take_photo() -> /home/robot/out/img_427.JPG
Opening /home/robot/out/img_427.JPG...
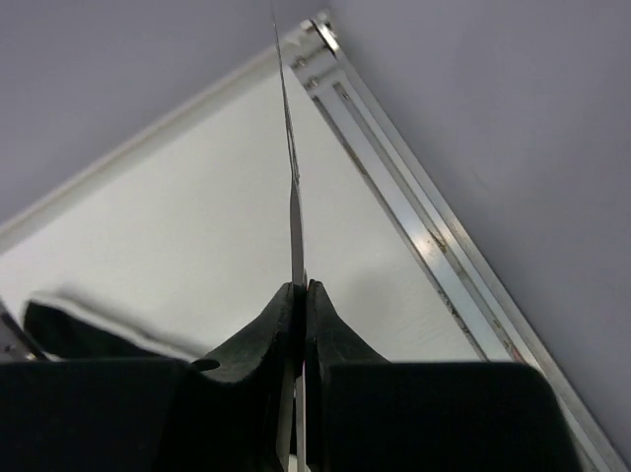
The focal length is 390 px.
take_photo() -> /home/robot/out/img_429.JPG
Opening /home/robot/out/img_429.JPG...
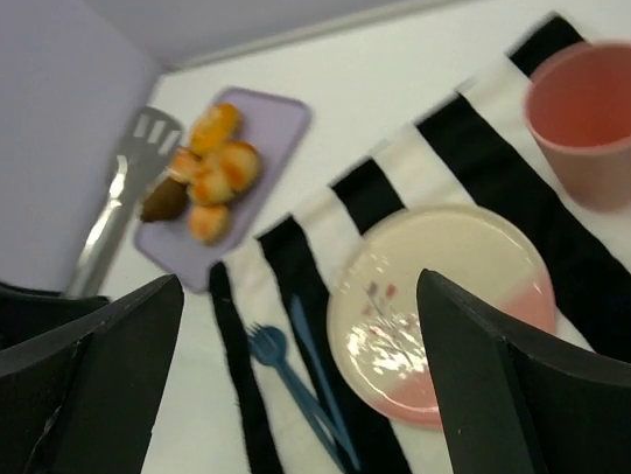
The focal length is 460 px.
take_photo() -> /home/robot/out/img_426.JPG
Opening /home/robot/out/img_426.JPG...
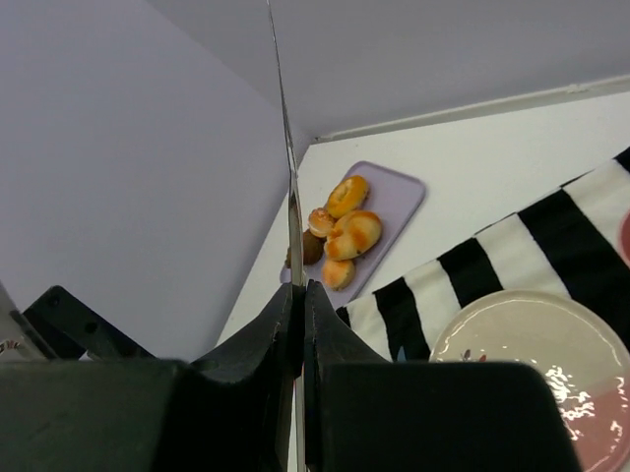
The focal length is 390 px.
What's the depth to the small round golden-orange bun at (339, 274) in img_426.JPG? Looks like 659 millimetres.
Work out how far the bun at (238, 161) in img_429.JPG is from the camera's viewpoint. The camera is 602 millimetres from the bun at (238, 161) in img_429.JPG.
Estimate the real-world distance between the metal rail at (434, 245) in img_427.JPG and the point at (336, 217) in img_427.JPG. Around 100 millimetres, point to point.
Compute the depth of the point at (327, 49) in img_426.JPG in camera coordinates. That's 694 millimetres.
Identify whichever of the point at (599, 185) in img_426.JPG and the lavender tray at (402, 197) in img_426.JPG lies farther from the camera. The lavender tray at (402, 197) in img_426.JPG, by depth.
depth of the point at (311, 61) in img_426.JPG 746 millimetres.
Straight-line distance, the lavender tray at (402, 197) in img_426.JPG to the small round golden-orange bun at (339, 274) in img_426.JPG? Approximately 175 millimetres.
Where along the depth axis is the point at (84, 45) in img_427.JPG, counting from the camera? It's 314 millimetres away.
